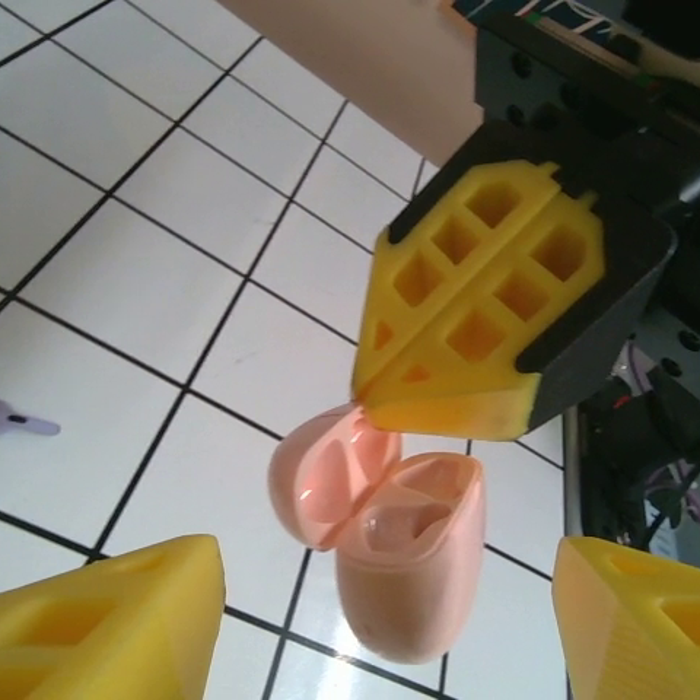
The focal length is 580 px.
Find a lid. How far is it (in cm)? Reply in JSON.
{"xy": [333, 460], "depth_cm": 11.6}
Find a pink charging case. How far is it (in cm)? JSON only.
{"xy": [401, 524], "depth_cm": 11.3}
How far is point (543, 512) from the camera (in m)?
0.441
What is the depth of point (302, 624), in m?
0.296
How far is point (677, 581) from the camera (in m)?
0.073
